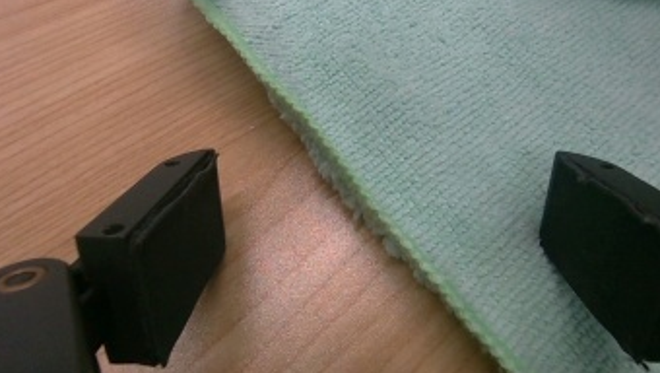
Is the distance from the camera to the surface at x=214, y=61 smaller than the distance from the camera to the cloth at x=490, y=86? nope
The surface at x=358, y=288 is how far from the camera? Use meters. About 0.098m from the camera.
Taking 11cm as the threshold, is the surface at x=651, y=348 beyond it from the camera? nope
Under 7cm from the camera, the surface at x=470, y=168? nope
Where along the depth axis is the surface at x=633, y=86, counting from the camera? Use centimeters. It's about 10.6cm away.
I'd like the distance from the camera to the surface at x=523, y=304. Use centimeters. I'd say 8.2cm.
